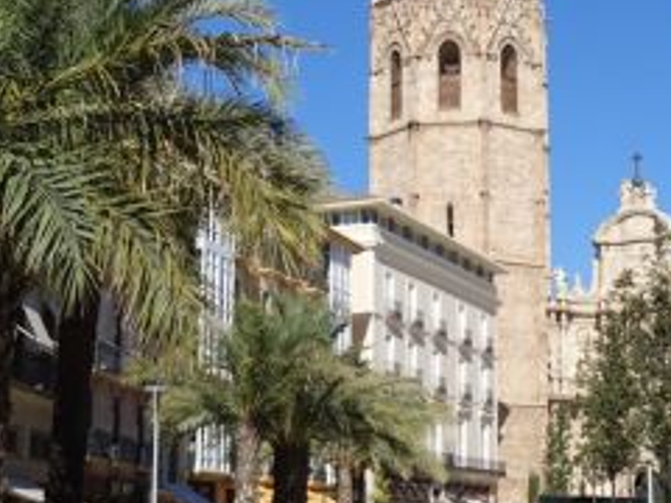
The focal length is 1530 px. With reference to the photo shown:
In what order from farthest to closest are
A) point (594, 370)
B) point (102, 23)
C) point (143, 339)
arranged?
point (594, 370) → point (102, 23) → point (143, 339)

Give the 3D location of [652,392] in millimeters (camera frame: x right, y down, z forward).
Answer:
(6955, 3096, 33298)

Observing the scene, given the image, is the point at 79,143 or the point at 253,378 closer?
the point at 79,143

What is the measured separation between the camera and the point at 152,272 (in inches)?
404

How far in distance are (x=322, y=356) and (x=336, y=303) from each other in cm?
3618

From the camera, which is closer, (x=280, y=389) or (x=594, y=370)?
(x=280, y=389)

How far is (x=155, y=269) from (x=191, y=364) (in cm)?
124

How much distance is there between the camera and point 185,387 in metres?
30.0

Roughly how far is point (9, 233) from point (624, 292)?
95.9 feet

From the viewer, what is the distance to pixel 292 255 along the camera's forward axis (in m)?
13.4

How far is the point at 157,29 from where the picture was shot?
12.6 metres

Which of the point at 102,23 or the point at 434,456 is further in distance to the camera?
the point at 434,456

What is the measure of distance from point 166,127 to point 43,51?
1.67 metres

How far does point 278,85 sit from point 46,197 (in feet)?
13.8

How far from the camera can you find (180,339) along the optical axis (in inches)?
410

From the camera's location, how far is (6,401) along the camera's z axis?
13.0 meters

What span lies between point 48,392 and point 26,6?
27.1 meters

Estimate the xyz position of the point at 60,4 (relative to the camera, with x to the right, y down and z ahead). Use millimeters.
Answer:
(-2382, -2145, 13483)

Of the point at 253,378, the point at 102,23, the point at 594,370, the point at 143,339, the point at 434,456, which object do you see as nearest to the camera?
the point at 143,339

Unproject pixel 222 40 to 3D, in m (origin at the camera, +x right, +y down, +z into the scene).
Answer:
(-0.98, -1.84, 13.44)

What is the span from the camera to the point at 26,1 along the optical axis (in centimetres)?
1298

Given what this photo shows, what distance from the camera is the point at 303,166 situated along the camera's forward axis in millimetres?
15761

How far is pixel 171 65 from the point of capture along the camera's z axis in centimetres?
1351
